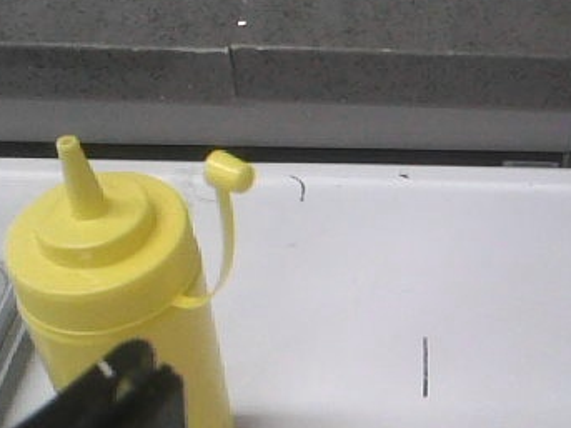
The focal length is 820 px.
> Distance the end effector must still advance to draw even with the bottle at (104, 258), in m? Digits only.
0.138
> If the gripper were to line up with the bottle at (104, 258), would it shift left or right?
left
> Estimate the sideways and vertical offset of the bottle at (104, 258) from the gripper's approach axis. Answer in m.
0.098 left and 0.049 down
